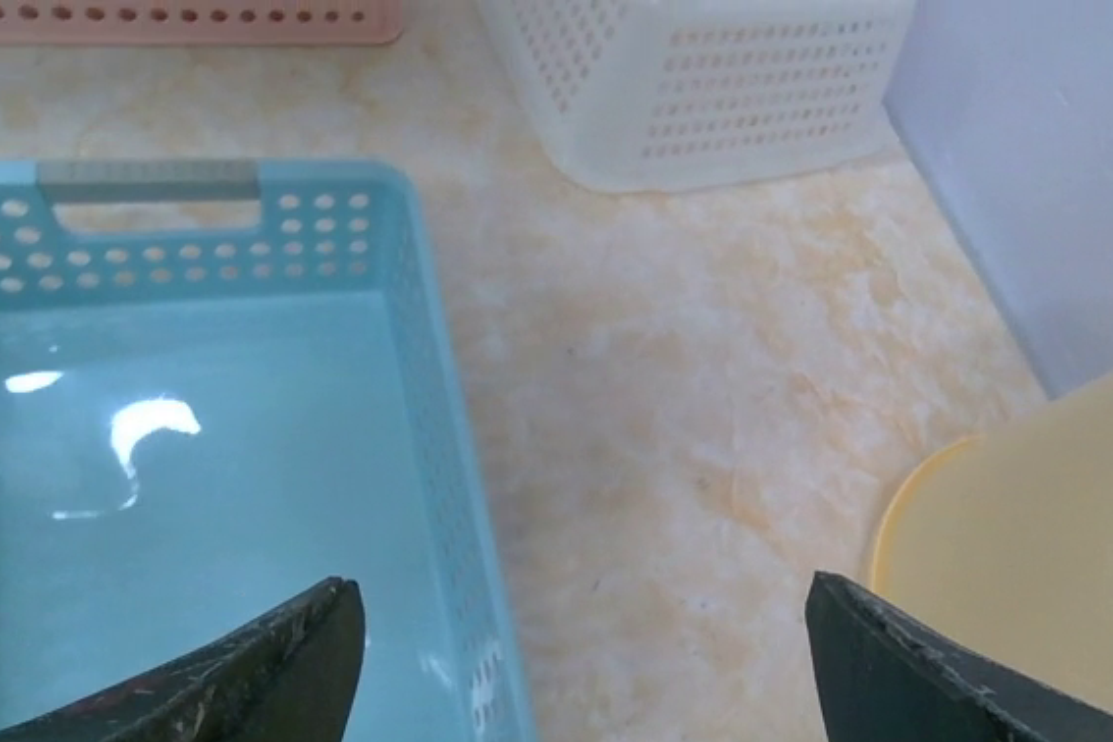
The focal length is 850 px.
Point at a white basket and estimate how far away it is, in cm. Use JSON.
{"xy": [684, 93], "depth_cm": 48.1}
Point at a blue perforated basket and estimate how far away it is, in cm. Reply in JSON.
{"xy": [140, 423], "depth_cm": 38.2}
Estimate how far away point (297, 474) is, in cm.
39.5
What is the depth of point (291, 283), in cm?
41.6
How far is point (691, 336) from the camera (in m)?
0.489
